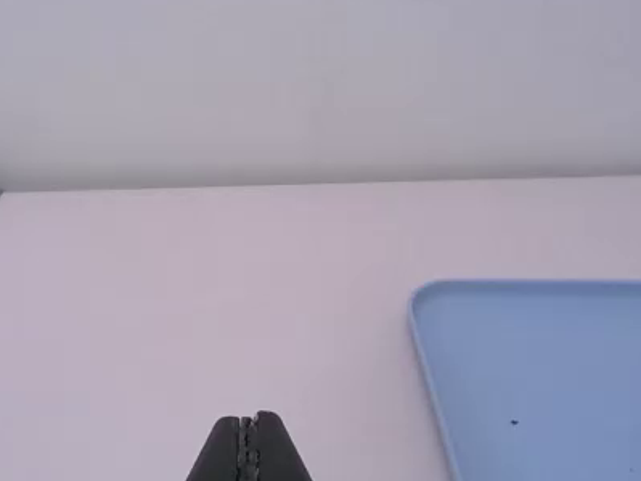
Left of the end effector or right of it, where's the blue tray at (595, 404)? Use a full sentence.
From the hand's current position, the blue tray is to the right.
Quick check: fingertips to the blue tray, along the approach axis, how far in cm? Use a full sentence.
Only counting the approach direction, the blue tray is forward of the fingertip plane by 20.0 centimeters.
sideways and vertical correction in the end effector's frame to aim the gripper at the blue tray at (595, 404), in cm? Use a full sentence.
The alignment correction needed for the blue tray at (595, 404) in the tool frame is 19.4 centimeters right and 17.4 centimeters down.
